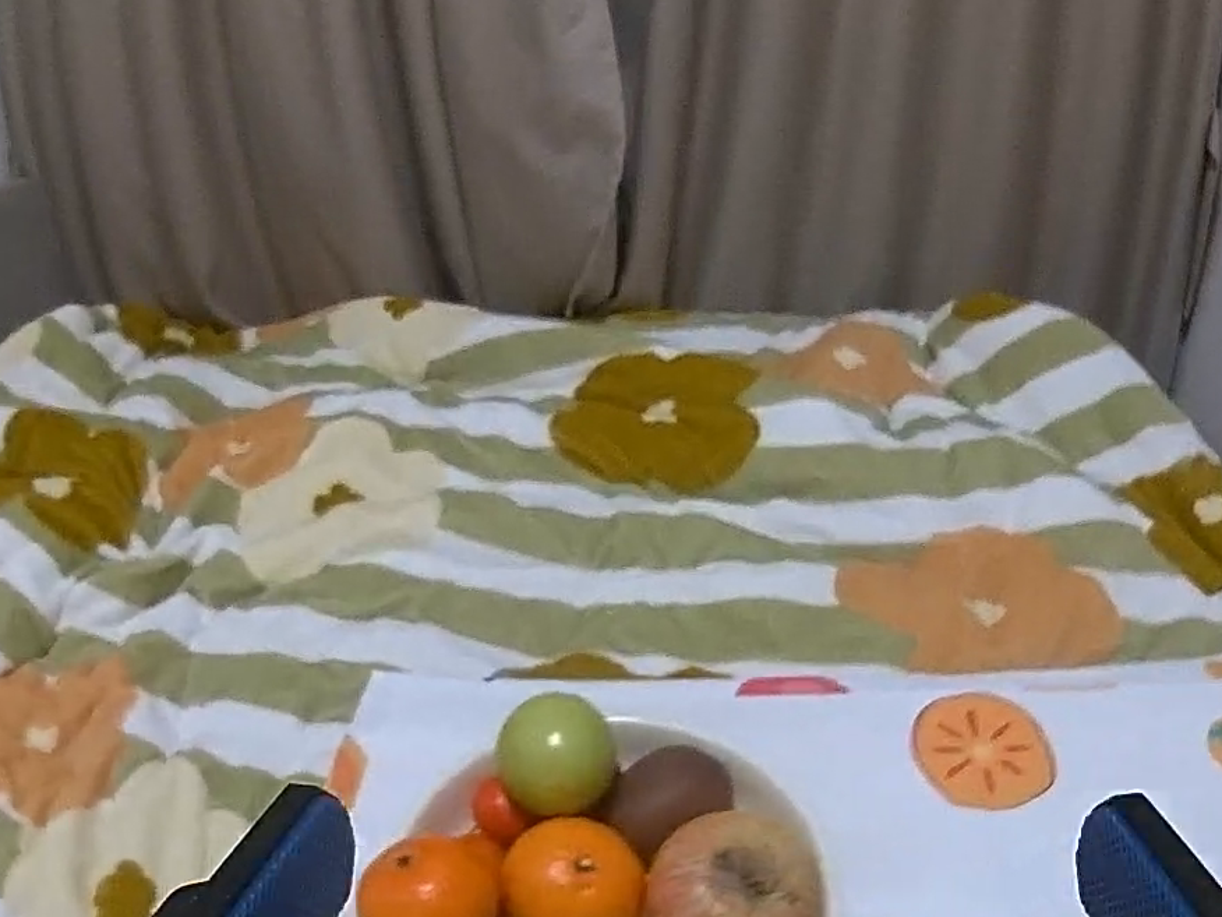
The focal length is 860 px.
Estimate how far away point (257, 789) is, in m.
0.63
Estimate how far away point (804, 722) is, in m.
0.47
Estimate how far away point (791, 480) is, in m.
0.95
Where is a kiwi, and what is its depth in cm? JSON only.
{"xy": [666, 787], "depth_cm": 38.2}
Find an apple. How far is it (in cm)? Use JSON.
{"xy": [557, 750], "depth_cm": 35.6}
